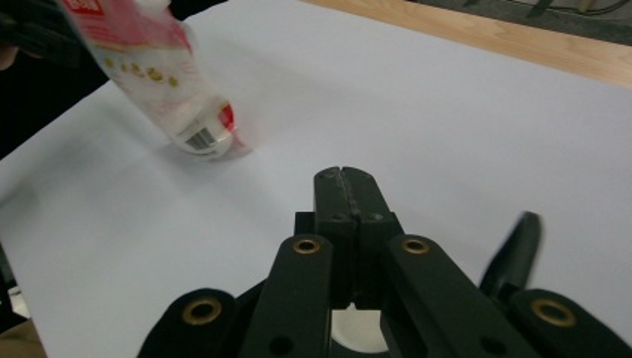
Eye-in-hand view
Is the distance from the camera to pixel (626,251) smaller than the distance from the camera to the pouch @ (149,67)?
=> yes
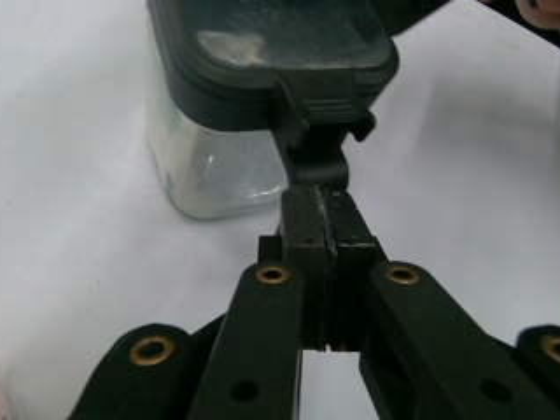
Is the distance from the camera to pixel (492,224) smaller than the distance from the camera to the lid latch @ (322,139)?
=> no
